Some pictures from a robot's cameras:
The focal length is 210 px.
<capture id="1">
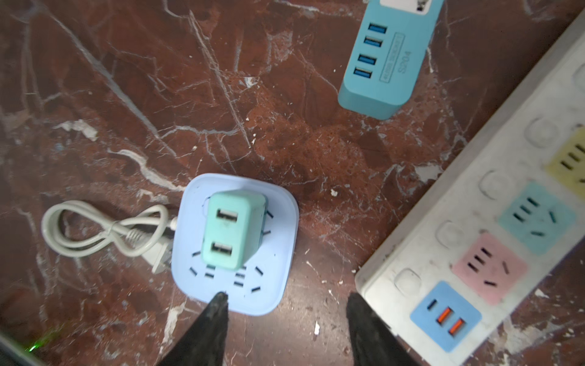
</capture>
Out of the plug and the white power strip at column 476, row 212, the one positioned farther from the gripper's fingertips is the white power strip.
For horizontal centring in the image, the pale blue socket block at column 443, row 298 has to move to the left.
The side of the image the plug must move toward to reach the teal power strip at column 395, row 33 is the right.
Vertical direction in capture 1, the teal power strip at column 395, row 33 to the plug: down.
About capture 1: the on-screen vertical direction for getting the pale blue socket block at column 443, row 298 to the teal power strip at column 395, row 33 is up
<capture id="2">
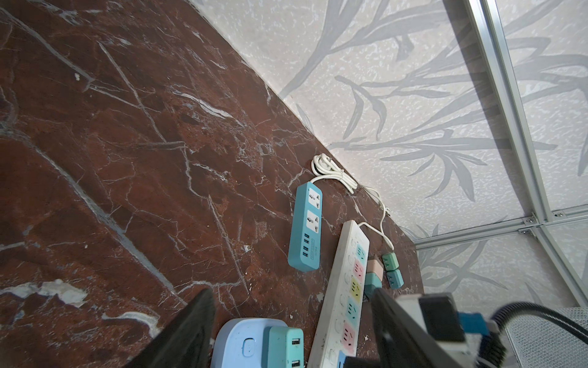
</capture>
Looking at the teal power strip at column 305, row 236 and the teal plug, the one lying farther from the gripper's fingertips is the teal power strip.
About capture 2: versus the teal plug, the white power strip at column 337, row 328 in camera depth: farther
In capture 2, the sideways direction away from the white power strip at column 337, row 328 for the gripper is left.
